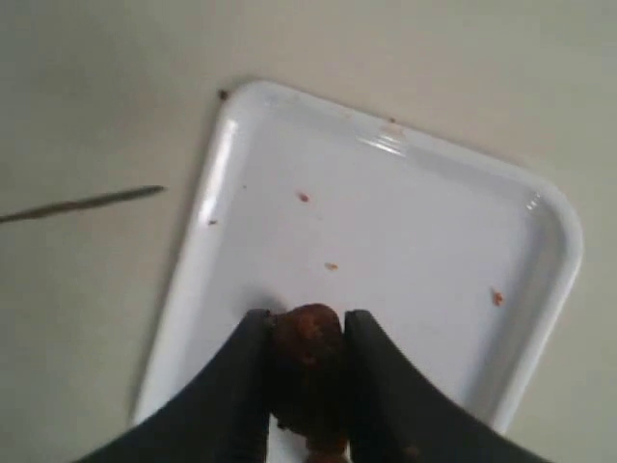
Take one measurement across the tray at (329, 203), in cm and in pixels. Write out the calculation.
Real size ≈ 20.4 cm
Opposite edges: (183, 246), (542, 349)
Size in the image = √((542 − 183)² + (349 − 246)²) = 373 px
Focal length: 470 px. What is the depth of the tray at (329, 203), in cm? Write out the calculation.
Distance = focal length × real size / size in the image = 470 × 20.4 / 373 = 25.7 cm
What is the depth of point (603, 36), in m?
0.197
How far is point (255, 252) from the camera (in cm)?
27.6
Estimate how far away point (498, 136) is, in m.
0.215
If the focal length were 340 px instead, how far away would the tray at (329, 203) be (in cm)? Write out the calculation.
Distance = focal length × real size / size in the image = 340 × 20.4 / 373 = 18.6 cm
